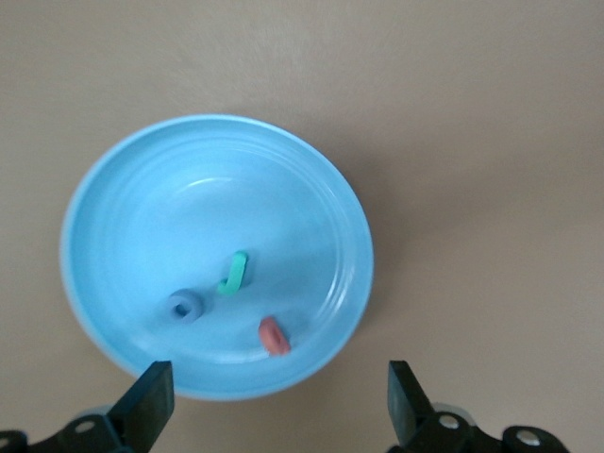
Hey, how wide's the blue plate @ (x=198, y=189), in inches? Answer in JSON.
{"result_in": 7.8}
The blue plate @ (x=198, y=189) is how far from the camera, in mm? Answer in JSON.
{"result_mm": 241}
